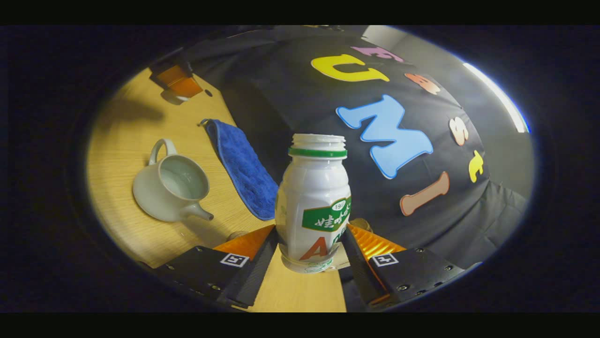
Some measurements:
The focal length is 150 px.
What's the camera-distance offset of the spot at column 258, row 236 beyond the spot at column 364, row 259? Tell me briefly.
My estimate is 3.9 centimetres.
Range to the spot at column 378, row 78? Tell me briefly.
Its depth is about 49.0 centimetres.
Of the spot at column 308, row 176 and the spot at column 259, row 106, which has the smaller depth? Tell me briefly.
The nearer one is the spot at column 308, row 176.
